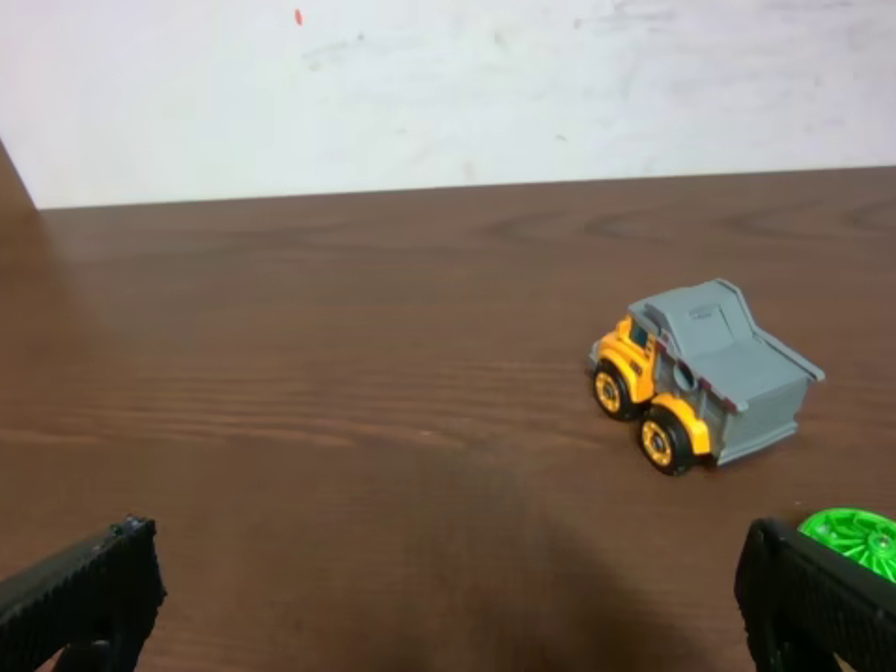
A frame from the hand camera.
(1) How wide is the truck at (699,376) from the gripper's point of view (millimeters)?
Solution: 90 mm
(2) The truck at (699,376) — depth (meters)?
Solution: 0.266 m
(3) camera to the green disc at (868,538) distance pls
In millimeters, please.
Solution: 233 mm
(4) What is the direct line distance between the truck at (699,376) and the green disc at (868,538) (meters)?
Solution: 0.087 m
